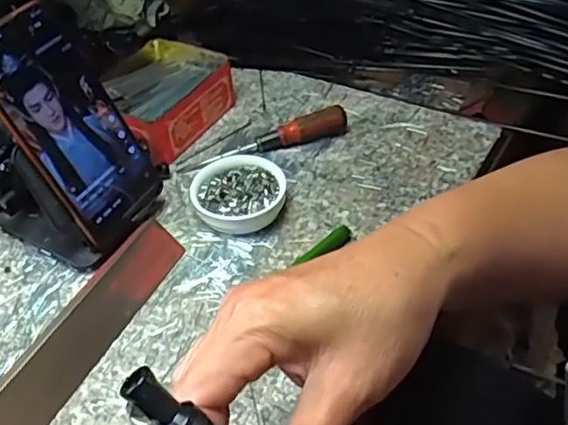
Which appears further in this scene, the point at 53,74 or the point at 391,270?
the point at 53,74

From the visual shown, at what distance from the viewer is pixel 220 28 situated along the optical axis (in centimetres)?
72.8

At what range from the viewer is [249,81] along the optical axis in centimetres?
62.7

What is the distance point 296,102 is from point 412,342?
1.277 feet

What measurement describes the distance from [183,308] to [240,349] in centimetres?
19.6

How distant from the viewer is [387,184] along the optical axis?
1.638 feet

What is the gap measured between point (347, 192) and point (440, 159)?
8.8 cm

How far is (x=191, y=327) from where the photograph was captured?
0.41 m

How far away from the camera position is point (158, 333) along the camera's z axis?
402 mm

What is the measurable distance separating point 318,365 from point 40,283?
11.10 inches

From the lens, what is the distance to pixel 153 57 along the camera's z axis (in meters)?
0.61

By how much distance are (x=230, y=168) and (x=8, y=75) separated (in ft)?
0.60

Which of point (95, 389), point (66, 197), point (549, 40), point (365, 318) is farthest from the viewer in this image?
point (549, 40)

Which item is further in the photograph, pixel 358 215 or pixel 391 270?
pixel 358 215

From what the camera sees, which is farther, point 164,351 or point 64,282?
point 64,282

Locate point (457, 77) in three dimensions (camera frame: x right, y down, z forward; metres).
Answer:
(0.169, -0.133, 0.602)

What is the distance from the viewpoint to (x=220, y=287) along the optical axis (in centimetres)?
42.8

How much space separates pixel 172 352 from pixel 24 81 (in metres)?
0.20

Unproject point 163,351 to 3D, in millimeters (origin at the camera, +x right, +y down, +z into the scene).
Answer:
(-79, 91, 393)

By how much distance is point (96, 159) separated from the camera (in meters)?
0.43

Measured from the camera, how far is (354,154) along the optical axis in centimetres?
52.8

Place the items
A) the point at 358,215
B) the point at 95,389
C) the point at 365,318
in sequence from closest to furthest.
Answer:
the point at 365,318 < the point at 95,389 < the point at 358,215

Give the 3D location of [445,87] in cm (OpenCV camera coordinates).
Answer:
(16.4, -12.8, 62.8)
